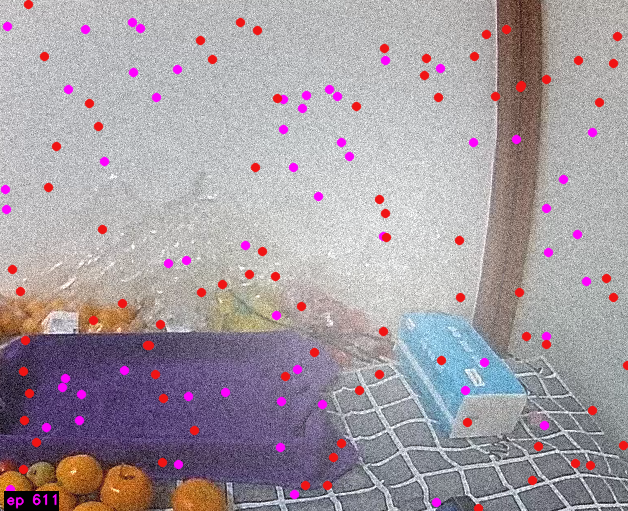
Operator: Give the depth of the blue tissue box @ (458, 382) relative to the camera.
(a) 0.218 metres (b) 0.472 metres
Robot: (b)
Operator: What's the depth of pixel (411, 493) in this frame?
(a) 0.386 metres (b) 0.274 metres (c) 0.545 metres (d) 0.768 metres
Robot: (a)
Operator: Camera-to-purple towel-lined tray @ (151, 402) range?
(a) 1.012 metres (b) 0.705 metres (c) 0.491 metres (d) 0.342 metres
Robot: (c)
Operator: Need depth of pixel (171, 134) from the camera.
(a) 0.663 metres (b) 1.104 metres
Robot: (a)
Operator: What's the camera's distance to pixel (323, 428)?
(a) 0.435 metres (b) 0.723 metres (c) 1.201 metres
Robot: (a)
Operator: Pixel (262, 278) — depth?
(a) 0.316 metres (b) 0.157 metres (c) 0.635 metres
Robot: (c)
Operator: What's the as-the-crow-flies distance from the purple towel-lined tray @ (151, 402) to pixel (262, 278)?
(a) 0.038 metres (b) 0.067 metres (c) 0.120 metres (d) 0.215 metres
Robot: (d)
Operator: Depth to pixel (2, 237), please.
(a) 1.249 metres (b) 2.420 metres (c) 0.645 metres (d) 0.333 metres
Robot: (c)
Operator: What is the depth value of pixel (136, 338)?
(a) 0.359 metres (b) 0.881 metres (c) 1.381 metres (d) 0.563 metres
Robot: (d)
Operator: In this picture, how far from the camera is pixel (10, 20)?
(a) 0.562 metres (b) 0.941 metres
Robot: (a)
